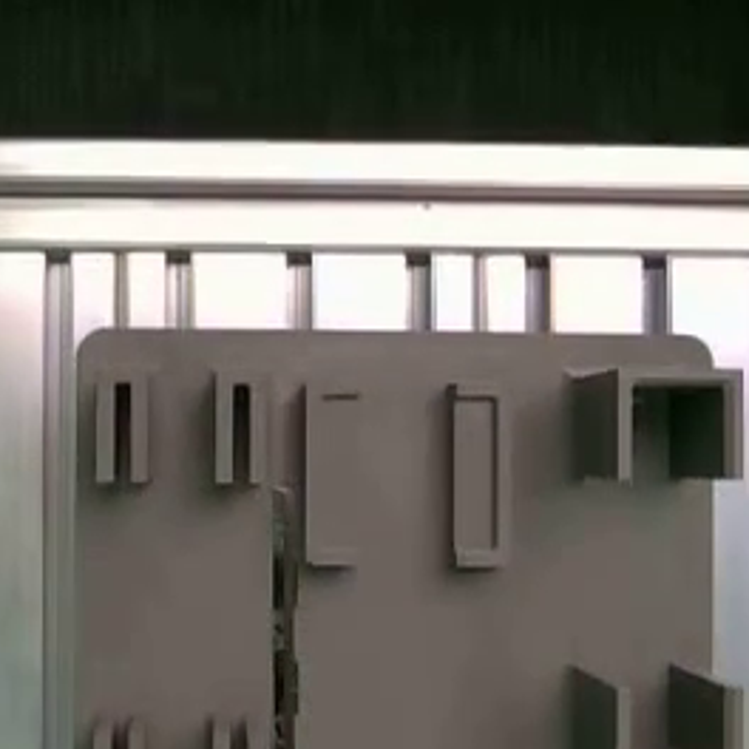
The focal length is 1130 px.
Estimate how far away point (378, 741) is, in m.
0.36
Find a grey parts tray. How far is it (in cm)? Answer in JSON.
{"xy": [520, 730], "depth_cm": 36.3}
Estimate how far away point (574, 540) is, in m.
0.36
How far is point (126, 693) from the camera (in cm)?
36.1
